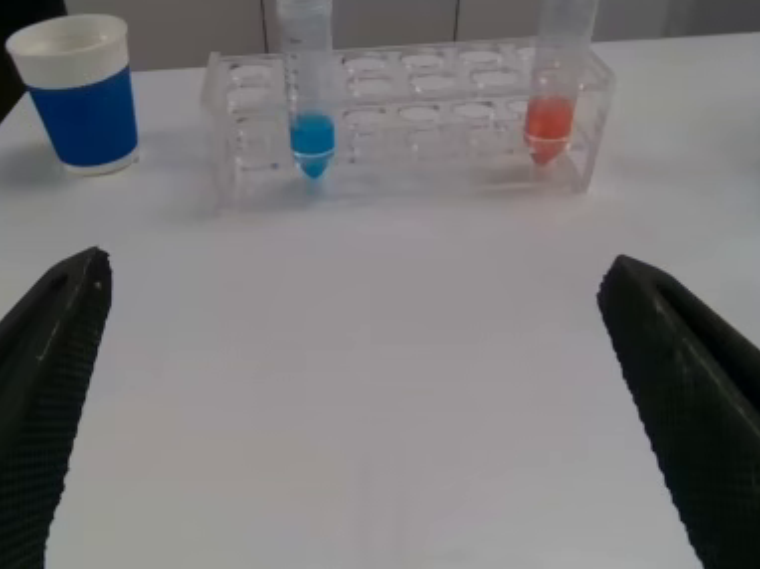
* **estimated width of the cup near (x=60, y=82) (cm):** 6
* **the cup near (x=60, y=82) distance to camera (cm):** 41
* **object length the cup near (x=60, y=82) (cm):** 11
